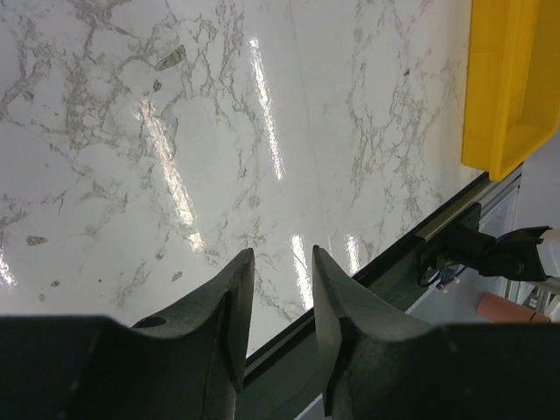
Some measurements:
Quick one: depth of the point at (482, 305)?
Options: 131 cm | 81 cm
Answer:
81 cm
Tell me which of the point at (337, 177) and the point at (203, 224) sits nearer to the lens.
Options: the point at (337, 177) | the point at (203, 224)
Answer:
the point at (203, 224)
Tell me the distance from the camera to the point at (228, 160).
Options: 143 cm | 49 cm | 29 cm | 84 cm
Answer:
29 cm
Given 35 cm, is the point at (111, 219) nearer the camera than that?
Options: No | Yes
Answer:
Yes
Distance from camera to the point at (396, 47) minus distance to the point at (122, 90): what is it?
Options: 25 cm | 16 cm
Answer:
16 cm
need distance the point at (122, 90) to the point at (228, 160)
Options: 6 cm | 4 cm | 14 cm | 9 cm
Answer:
9 cm
